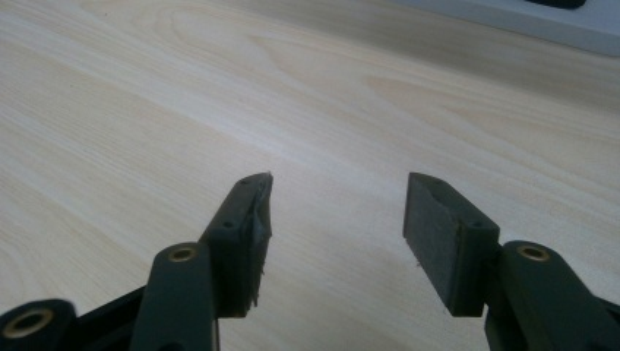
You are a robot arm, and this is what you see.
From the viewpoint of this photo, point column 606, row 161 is 0.149 meters away.
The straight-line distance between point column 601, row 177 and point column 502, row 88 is 0.062 meters.
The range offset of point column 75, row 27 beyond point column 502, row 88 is 0.071 meters.
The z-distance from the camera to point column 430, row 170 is 0.161 meters.
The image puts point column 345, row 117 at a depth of 0.179 meters.
